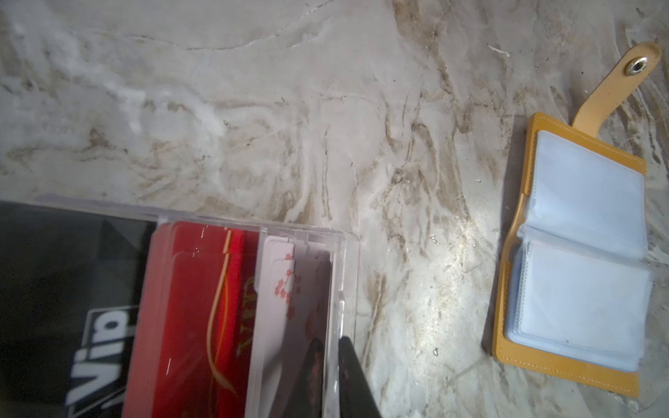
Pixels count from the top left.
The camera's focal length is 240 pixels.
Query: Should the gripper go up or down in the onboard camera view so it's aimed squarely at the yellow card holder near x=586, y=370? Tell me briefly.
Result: It has to go down to point at the yellow card holder near x=586, y=370.
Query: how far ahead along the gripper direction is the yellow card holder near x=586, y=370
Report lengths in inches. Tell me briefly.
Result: 1.2 inches forward.
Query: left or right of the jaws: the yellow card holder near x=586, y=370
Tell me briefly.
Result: right
